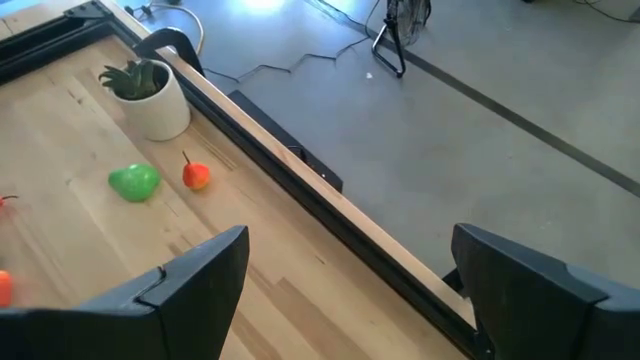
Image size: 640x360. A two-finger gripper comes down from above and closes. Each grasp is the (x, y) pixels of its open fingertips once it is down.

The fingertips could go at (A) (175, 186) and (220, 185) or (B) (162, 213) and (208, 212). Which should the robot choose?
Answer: A

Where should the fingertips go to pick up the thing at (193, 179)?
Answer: [[178, 192], [218, 169]]

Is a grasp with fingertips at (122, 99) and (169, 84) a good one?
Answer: No

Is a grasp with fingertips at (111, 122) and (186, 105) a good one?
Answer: No

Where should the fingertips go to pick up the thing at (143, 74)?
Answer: [[109, 104], [179, 73]]

